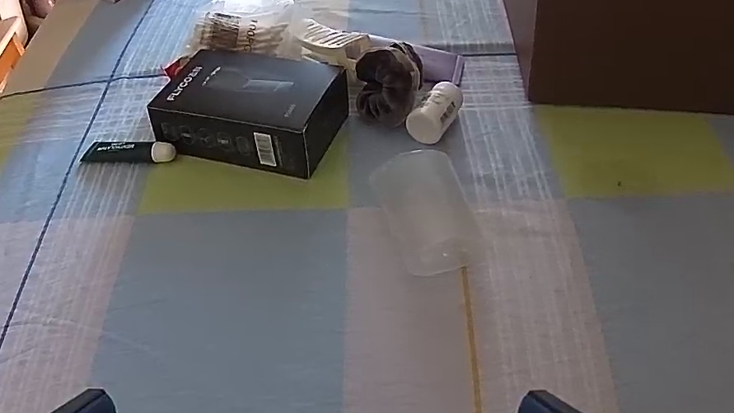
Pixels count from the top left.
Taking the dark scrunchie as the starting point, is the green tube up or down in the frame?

down

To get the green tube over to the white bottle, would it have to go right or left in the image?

right

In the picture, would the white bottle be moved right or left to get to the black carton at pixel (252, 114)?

left

